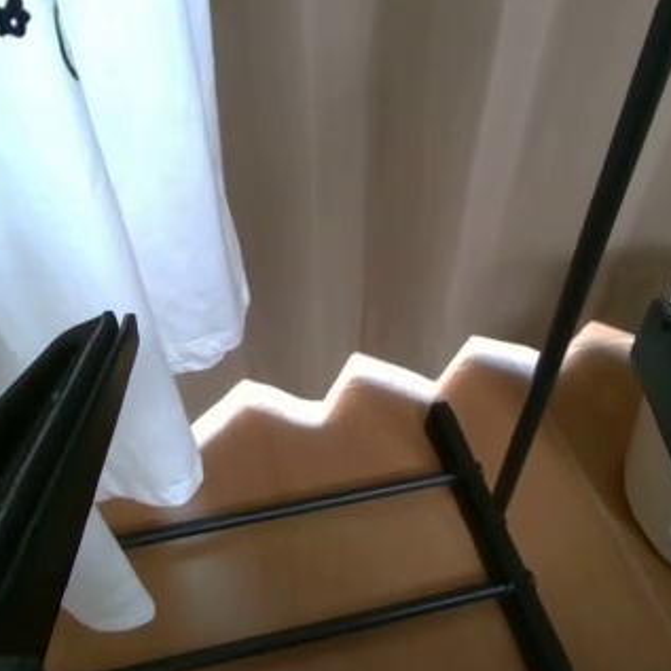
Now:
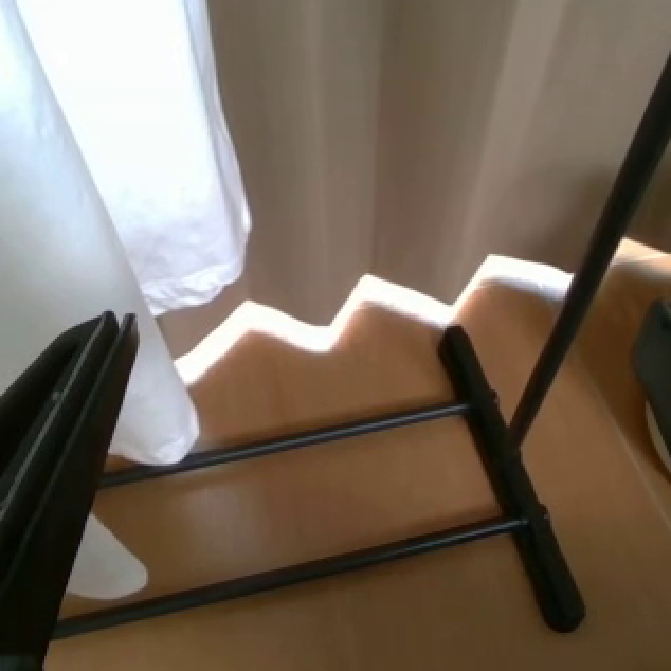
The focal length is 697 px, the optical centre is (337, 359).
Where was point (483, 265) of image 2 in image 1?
[465, 345]
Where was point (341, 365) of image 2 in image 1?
[333, 438]
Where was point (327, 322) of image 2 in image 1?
[320, 397]
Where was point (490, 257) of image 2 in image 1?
[471, 338]
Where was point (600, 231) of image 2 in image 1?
[562, 300]
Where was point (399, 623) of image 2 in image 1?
out of view
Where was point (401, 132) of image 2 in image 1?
[386, 222]
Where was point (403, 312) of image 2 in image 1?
[391, 388]
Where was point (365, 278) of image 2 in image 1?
[354, 356]
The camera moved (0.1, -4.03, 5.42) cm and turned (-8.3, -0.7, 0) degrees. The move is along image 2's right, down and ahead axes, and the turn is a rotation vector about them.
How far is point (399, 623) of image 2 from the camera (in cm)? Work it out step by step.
Match in image 1: out of view, so can't triangulate
Estimated depth ≈ 76.5 cm
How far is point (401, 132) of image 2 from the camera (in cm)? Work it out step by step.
Match in image 1: (386, 222)
Lens distortion: small
Without the rotation = (386, 222) rotated by (8.3, 0.7, 0) degrees = (397, 113)
Parallax in y = 113 - 132 = -19 px
Pixels from centre = 113 - 359 = -246 px
Depth = (focal length * move down - pixels from centre * move ahead) / parallax = (697 * (-4.03) - (-246) * 5.42) / (-19) = (-2808.91 - (-1333.32)) / (-19) = -1475.59 / (-19) = 77.7 cm
